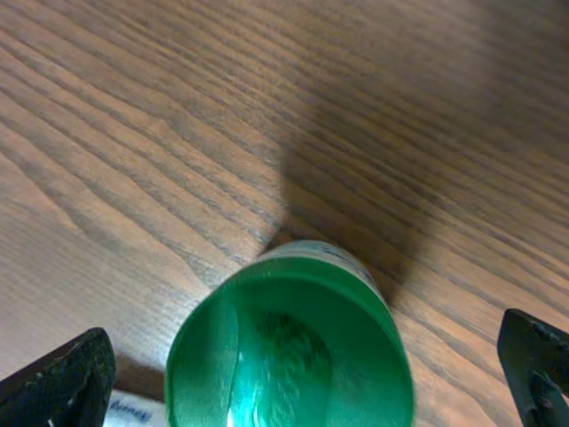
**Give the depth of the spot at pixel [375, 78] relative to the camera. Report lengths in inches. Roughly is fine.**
7 inches

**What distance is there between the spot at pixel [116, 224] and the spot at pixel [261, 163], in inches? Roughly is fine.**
3 inches

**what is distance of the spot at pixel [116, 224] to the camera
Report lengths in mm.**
194 millimeters

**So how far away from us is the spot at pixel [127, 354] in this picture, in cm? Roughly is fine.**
19 centimeters

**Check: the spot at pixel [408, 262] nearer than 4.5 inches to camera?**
no

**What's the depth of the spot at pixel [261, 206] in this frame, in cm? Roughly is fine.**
18 centimeters

